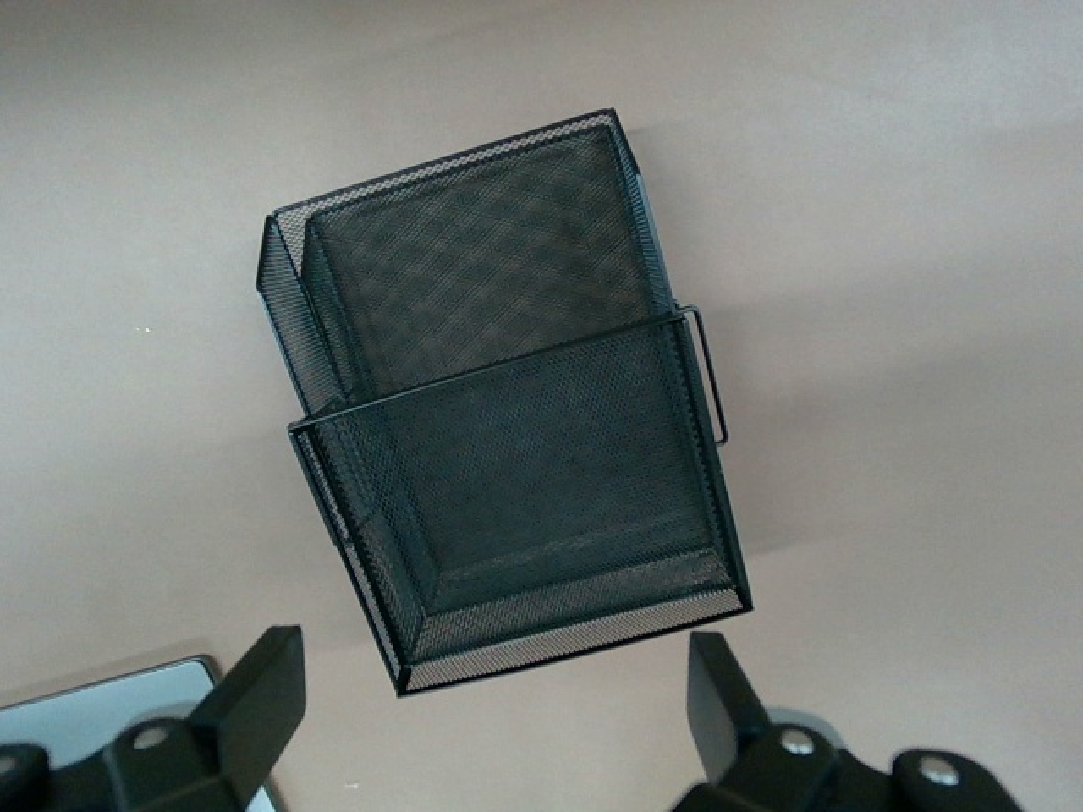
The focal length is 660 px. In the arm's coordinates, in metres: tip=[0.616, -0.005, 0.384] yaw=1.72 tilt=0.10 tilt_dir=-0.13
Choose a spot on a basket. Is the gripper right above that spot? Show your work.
Basket: pixel (505, 435)
Where the gripper would land: (540, 384)
Offset right in the image: about -0.031 m
Offset up in the image: about -0.043 m
Image right, in the arm's axes = (cos(yaw), sin(yaw)) = (cos(1.72), sin(1.72)) = (-0.149, 0.989)
Image up, in the arm's axes = (-sin(yaw), cos(yaw)) = (-0.989, -0.149)
Move = offset right * image right + offset up * image up = -0.031 * (-0.149, 0.989) + (-0.043) * (-0.989, -0.149) = (0.047, -0.024) m
New position = tip + move = (0.616, -0.005) + (0.047, -0.024) = (0.663, -0.029) m
Distance to move = sqrt(0.047^2 + (-0.024)^2) = 0.053 m
Lined up (within 0.02 m)? 0.053 >= 0.02, so no
